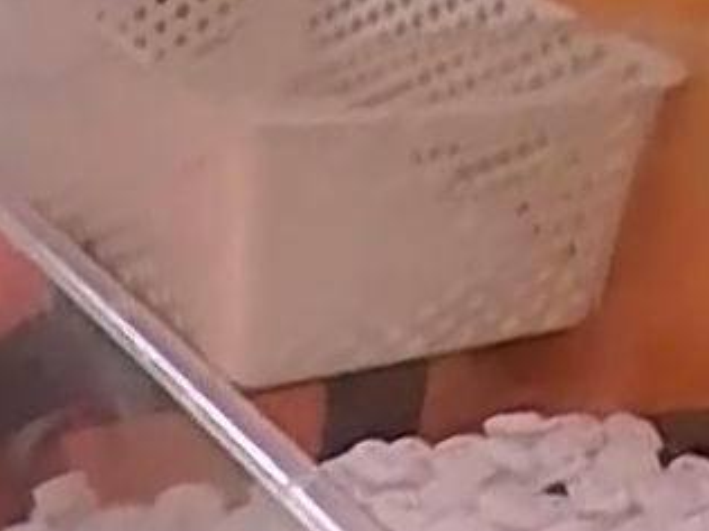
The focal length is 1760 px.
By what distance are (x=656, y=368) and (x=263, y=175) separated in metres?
0.231

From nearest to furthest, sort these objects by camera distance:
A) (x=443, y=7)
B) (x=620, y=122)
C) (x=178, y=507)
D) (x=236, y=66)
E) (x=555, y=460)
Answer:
(x=178, y=507) < (x=555, y=460) < (x=620, y=122) < (x=443, y=7) < (x=236, y=66)

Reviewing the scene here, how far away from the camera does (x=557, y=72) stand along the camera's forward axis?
0.759 metres

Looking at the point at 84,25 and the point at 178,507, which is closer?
the point at 178,507

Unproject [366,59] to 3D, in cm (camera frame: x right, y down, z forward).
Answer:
(0.6, -10.2, 87.9)

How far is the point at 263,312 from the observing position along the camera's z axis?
0.646 metres

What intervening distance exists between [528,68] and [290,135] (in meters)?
0.190

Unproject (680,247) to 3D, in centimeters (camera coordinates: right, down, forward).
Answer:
(13.2, -0.7, 72.6)

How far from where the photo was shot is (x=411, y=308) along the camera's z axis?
0.666 m

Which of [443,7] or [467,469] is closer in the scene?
[467,469]

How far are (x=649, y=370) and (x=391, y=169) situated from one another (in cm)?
18.7

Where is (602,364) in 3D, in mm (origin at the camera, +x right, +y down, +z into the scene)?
(105, 42, 756)

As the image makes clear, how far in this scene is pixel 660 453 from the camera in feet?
2.050

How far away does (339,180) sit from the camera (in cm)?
62.9

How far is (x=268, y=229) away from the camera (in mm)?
630

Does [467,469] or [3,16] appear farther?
[3,16]

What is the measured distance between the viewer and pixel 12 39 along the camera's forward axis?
2.915 feet

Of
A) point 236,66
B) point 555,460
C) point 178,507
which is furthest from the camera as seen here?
point 236,66

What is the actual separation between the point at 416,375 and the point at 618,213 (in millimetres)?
104

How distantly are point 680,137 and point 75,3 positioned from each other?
1.080 feet

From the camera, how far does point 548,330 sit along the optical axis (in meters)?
0.732

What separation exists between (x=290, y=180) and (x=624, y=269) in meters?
0.175

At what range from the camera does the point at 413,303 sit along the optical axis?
665 mm
